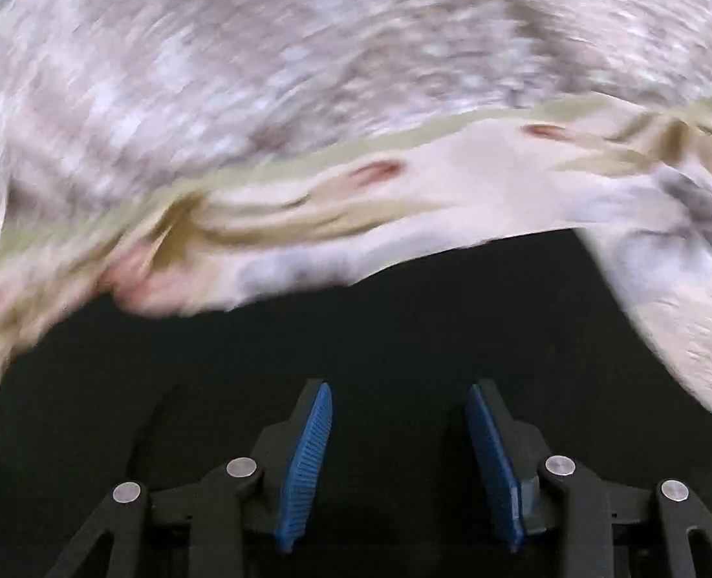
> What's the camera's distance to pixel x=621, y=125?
Roughly 34.0 cm
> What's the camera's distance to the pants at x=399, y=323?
Roughly 17.7 cm
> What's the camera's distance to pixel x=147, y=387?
Roughly 18.6 cm
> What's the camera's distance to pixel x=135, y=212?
Roughly 43.5 cm
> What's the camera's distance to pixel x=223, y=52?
Roughly 42.5 cm
